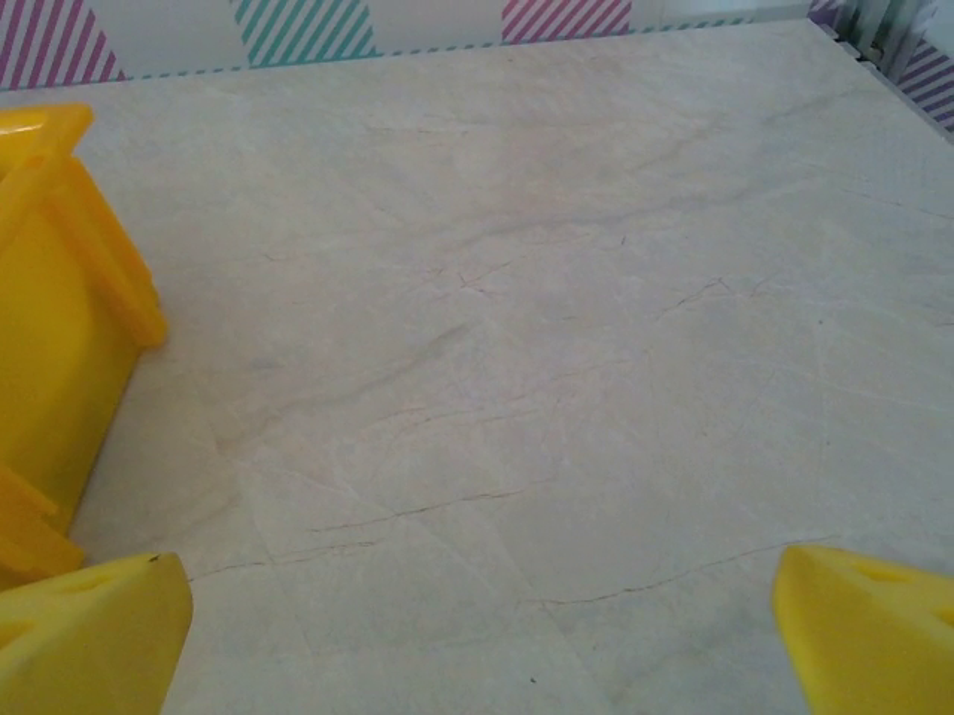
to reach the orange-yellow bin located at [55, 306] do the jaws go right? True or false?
False.

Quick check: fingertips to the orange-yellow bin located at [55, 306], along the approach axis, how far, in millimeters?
89 millimeters.

